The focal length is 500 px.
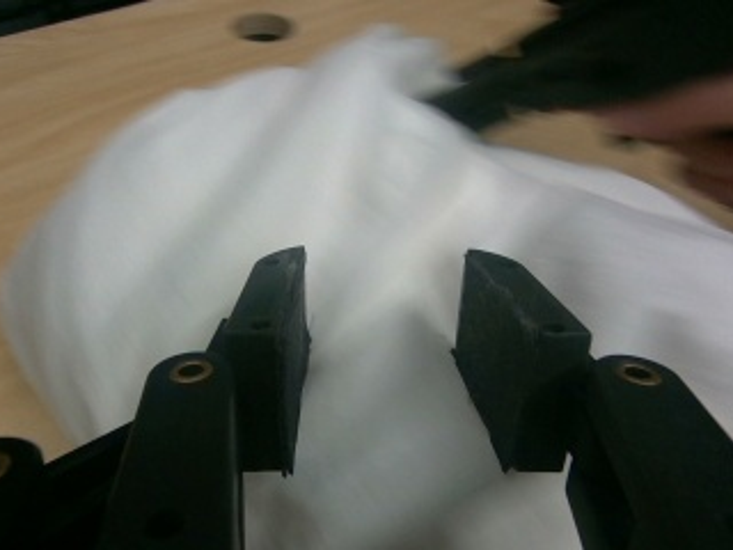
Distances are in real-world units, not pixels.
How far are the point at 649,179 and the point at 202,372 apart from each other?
321mm

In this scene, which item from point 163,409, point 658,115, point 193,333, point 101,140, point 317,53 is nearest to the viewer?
point 163,409

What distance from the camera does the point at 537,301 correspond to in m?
0.086

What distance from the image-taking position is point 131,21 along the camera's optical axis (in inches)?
14.89

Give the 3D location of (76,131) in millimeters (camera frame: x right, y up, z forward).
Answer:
(-174, 86, 288)

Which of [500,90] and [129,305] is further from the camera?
[500,90]

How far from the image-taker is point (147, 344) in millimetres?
145

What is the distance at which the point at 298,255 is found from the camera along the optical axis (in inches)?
4.18

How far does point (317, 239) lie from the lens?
16.3 cm

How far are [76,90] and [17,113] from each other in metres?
0.039

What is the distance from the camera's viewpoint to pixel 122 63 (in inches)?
13.38

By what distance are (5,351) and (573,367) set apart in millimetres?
218

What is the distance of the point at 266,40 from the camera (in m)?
0.379

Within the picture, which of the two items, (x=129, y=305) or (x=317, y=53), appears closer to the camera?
(x=129, y=305)

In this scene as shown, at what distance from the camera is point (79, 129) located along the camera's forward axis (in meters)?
0.290

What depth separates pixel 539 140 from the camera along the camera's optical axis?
328mm

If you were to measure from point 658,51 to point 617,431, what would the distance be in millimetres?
162

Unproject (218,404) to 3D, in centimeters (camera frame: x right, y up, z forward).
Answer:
(-1.9, -1.7, 6.3)

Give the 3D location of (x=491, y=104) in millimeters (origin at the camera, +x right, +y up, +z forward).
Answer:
(56, 76, 226)

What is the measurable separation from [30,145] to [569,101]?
28.7 cm

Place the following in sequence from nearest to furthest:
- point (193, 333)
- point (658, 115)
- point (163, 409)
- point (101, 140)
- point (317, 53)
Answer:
point (163, 409) < point (193, 333) < point (658, 115) < point (101, 140) < point (317, 53)

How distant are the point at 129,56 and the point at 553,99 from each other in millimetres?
294

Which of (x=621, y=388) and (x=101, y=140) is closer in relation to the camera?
(x=621, y=388)
